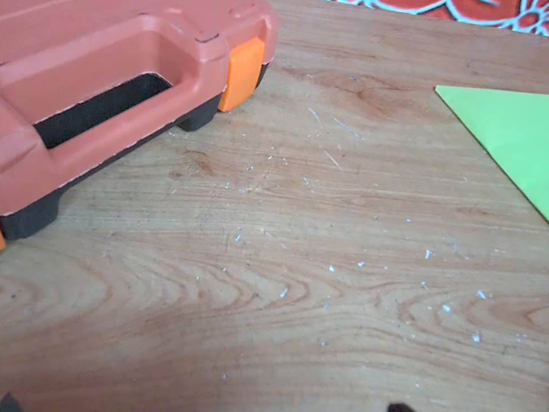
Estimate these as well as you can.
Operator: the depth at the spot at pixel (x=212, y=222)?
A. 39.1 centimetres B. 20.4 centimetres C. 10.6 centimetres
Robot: B
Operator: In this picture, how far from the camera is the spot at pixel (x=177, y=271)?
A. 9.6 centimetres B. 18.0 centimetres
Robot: B
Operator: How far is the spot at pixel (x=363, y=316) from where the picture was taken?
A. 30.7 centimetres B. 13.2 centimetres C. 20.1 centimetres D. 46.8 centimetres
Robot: C
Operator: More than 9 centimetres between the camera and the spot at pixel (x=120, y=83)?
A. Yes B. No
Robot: A
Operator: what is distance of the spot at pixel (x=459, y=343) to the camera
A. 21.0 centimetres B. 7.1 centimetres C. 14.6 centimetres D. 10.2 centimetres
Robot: A
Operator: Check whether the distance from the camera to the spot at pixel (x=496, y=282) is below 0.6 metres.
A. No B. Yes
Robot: B
